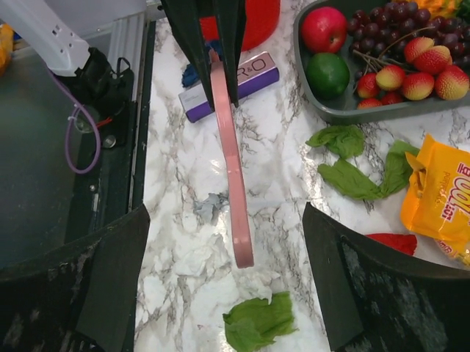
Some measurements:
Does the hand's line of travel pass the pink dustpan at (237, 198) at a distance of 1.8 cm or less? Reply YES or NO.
YES
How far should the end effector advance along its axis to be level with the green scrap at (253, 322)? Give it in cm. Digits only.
2.1
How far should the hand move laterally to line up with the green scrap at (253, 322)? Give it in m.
0.029 to the right
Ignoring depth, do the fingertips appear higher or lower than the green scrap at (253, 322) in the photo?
higher
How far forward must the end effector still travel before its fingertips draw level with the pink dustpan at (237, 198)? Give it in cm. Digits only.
1.4
